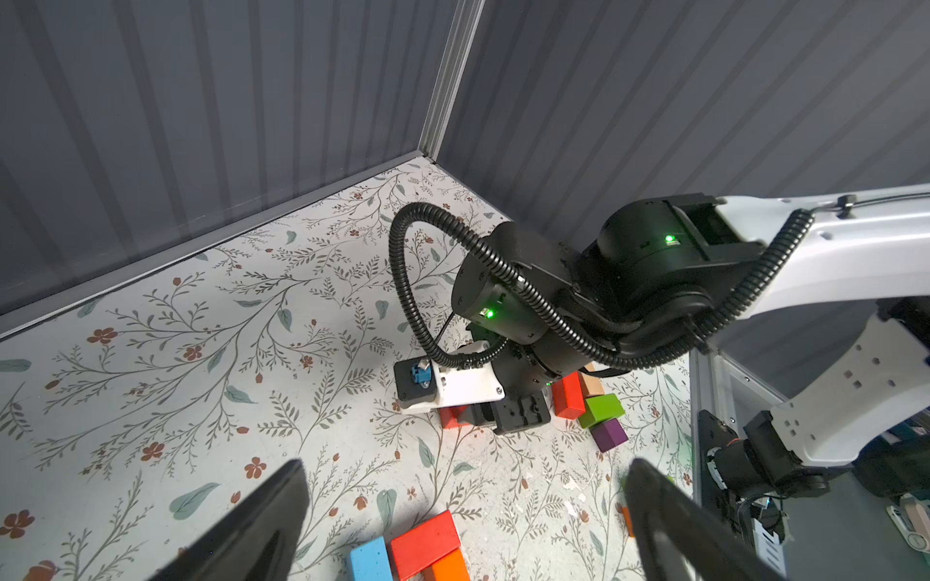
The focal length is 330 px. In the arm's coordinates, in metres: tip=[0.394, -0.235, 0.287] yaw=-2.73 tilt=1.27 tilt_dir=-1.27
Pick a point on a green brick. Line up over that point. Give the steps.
Green brick: at (602, 406)
Spot straight below the gripper: (358, 578)
Error right in the image ≈ 0.288 m
Error up in the image ≈ 0.180 m
Image right, in the arm's axes = (cos(yaw), sin(yaw)) = (cos(-2.73), sin(-2.73)) = (-0.916, -0.400)
Image up, in the arm's axes = (-sin(yaw), cos(yaw)) = (0.400, -0.916)
Move = error right × image right + error up × image up = 0.288 × (-0.916, -0.400) + 0.180 × (0.400, -0.916) = (-0.192, -0.280) m
Goal = tip + move = (0.394, -0.235) + (-0.192, -0.280) = (0.202, -0.515) m
Length of the move = √((-0.192)² + (-0.280)²) = 0.340 m
Lined up before the move (within 0.02 m)? 0.340 ≥ 0.02, so no
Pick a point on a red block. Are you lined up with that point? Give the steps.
Red block: at (431, 541)
Spot straight below the gripper: (358, 578)
Error right in the image ≈ 0.055 m
Error up in the image ≈ 0.023 m
Image right, in the arm's axes = (cos(yaw), sin(yaw)) = (cos(-2.73), sin(-2.73)) = (-0.916, -0.400)
Image up, in the arm's axes = (-sin(yaw), cos(yaw)) = (0.400, -0.916)
Move = error right × image right + error up × image up = 0.055 × (-0.916, -0.400) + 0.023 × (0.400, -0.916) = (-0.041, -0.043) m
Goal = tip + move = (0.394, -0.235) + (-0.041, -0.043) = (0.353, -0.278) m
Length of the move = √((-0.041)² + (-0.043)²) = 0.059 m
Lined up (within 0.02 m)? 0.059 ≥ 0.02, so no
